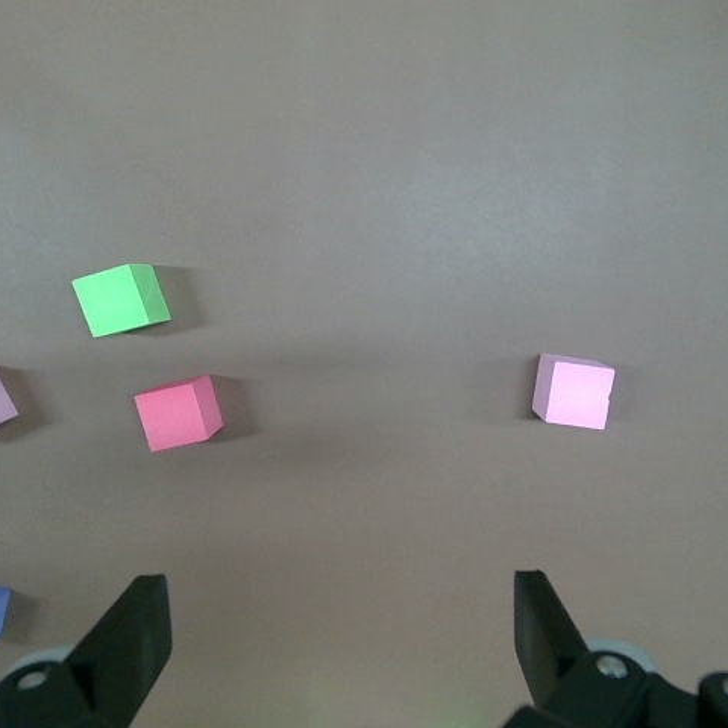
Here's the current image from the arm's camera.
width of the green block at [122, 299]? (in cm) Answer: Around 7.7 cm
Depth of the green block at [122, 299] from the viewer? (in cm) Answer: Around 56.2 cm
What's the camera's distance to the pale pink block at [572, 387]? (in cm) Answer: Around 56.8 cm
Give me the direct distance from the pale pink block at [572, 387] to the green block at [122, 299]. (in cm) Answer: Around 44.2 cm
